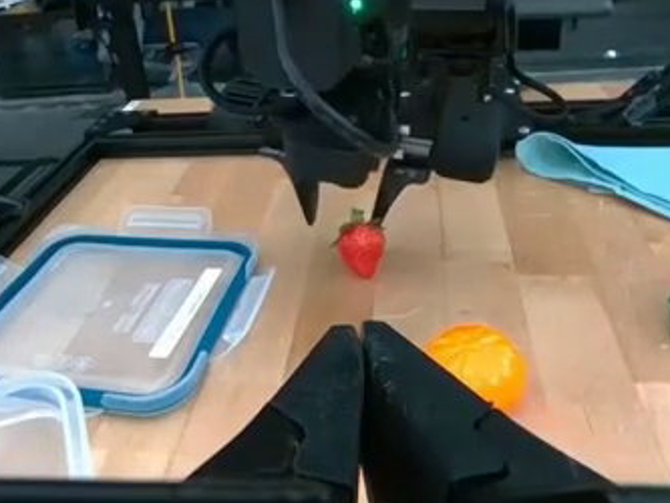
In terms of distance to the camera, between the point at <658, 365> and the point at <377, 455> the larger belongs to the point at <658, 365>.
Along the camera's viewing axis, the point at <566, 359> is 0.370 m out.
Seen from the camera, of the point at <192, 280> and the point at <435, 411> the further one is the point at <192, 280>.
Seen from the camera, the point at <524, 341> lies at a depth of 0.385 m.
